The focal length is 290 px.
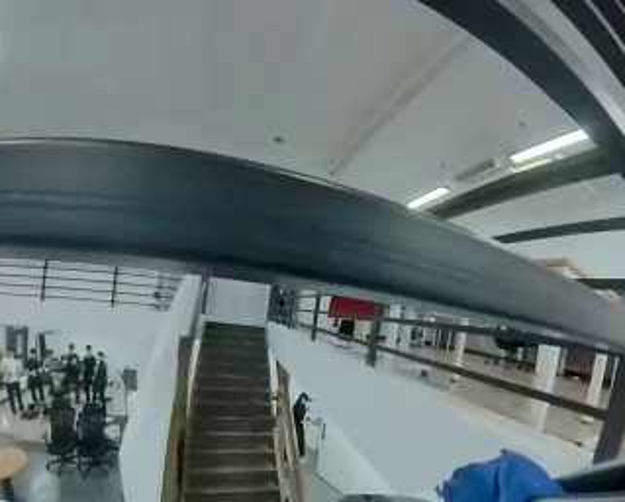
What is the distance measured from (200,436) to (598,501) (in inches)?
166.24

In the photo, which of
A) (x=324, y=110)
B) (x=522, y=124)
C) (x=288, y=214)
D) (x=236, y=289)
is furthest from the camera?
(x=236, y=289)

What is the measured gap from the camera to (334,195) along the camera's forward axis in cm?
18.1

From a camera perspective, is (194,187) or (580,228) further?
(580,228)

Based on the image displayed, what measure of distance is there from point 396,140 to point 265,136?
2.325 metres

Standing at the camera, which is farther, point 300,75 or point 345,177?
point 345,177

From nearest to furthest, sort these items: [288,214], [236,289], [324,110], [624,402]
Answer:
[288,214] < [624,402] < [324,110] < [236,289]

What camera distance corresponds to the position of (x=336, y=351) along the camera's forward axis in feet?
7.155

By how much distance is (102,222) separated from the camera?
0.643ft

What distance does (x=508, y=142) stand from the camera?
377.8 centimetres

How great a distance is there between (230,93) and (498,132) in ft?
12.692

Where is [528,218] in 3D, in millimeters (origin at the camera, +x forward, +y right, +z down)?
(4304, 3542, -760)

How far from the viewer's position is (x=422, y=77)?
129.78 inches

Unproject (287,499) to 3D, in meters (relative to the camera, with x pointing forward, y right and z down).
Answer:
(2.695, -0.421, 2.899)

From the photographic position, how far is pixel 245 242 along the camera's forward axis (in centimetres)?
17.8

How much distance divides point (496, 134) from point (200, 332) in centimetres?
561.3

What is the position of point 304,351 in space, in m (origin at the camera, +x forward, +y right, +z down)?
(2.926, -0.099, 1.031)

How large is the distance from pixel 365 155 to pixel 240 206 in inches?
217.92

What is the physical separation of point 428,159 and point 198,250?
5.395 metres

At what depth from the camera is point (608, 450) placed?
387mm

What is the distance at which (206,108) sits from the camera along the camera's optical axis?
16.150ft

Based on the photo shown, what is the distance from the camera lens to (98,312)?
4.957m
